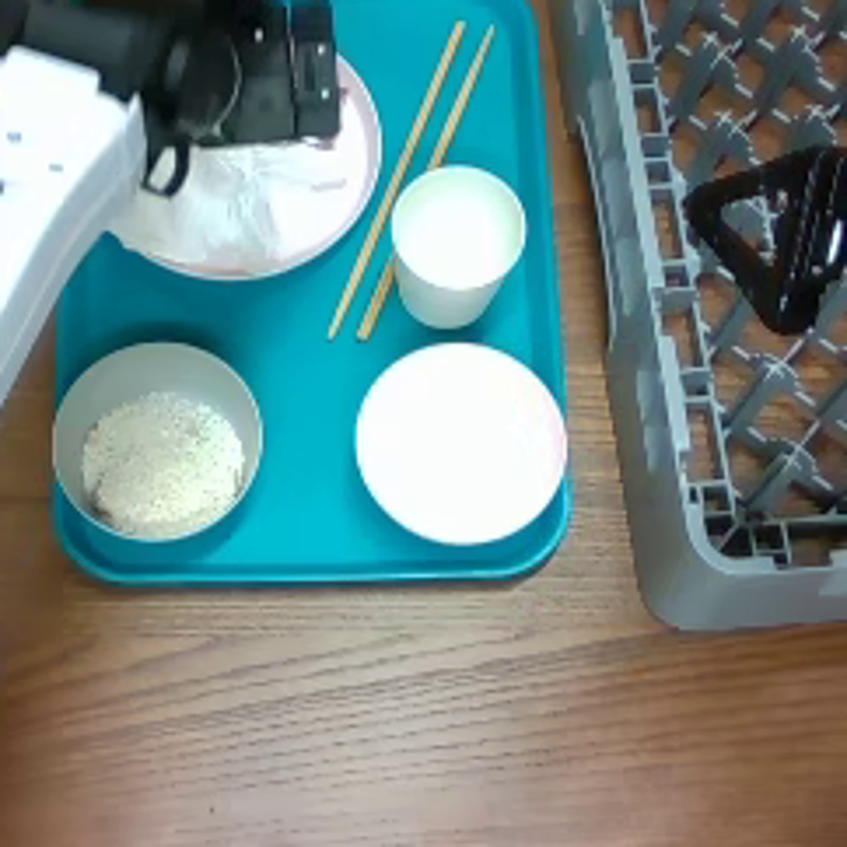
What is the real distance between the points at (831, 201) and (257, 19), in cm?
29.8
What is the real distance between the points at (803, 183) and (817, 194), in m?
0.007
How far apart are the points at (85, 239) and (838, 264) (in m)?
0.266
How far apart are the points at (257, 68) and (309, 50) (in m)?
0.032
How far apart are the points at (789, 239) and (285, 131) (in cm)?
26.8
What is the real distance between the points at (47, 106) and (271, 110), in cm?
22.0
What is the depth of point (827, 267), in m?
0.562
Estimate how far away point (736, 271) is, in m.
0.598
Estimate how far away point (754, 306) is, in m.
0.584
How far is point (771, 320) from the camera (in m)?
0.571
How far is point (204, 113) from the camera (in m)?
0.620
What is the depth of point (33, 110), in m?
0.543
